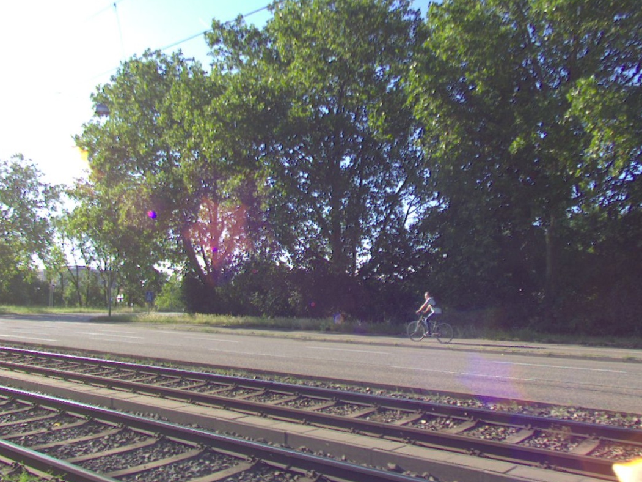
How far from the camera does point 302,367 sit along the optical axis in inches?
518

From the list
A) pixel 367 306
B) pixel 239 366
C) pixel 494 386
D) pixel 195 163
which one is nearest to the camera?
pixel 494 386

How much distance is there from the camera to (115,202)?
126 ft

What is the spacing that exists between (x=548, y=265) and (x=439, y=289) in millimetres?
5523

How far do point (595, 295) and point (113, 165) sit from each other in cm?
2701

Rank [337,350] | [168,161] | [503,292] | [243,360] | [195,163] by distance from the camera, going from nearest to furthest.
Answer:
[243,360] < [337,350] < [503,292] < [195,163] < [168,161]

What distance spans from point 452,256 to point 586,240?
710 centimetres

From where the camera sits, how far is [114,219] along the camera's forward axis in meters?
35.8

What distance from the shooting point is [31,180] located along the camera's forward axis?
56294mm

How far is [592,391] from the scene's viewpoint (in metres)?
10.3

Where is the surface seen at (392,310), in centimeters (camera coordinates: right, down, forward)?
(348, 333, 3013)

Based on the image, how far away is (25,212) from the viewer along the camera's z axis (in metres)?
51.3

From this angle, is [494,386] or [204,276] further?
[204,276]

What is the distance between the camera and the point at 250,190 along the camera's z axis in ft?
95.8

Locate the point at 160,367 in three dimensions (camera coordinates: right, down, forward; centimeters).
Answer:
(-327, 251, 1208)

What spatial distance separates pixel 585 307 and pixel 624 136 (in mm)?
7967

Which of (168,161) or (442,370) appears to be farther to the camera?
(168,161)

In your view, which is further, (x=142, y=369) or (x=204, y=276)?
(x=204, y=276)

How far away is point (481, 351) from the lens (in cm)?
1917

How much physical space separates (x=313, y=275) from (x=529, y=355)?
1588cm

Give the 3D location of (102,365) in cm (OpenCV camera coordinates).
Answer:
(-444, 246, 1197)

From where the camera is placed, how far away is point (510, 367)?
47.4ft

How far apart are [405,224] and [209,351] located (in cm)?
1723
